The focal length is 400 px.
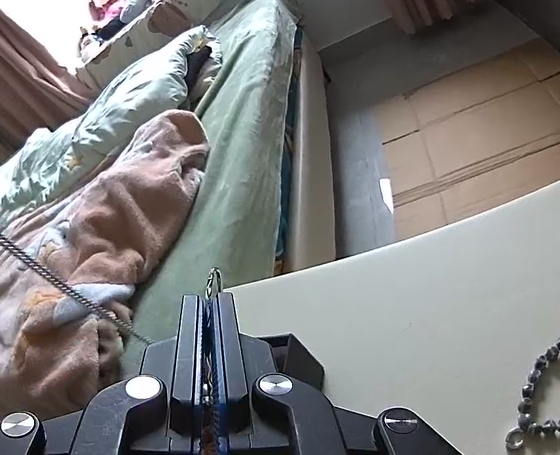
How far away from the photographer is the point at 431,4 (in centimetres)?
131.1

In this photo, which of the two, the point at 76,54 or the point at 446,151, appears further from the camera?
the point at 76,54

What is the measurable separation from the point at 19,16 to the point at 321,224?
1.962m

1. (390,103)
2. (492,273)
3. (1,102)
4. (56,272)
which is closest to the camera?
(492,273)

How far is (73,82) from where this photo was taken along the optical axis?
1.776 meters

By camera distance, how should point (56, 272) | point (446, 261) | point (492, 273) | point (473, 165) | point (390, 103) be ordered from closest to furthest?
1. point (492, 273)
2. point (446, 261)
3. point (56, 272)
4. point (473, 165)
5. point (390, 103)

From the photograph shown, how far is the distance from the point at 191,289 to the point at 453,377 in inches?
11.81

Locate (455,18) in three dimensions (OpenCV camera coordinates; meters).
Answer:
(0.762, -0.823, 1.390)

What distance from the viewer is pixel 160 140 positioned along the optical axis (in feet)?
2.167

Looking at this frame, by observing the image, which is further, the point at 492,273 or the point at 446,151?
the point at 446,151

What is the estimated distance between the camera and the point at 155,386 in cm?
7.7

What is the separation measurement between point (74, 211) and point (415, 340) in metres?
0.526

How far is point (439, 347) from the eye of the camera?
26.0 cm

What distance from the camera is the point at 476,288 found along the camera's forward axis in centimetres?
27.2

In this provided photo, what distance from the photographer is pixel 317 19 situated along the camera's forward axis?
5.049ft

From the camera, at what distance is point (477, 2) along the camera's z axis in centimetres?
136.3

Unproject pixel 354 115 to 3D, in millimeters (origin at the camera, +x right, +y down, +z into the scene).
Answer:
(265, -380, 1348)

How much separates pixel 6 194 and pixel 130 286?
99.6 cm

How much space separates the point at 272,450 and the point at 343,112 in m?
1.429

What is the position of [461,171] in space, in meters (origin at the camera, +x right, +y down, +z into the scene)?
(0.459, -0.130, 0.933)

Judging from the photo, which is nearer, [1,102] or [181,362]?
[181,362]

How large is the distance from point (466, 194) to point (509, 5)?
2.996ft

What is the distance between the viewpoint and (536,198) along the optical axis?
28.3 centimetres
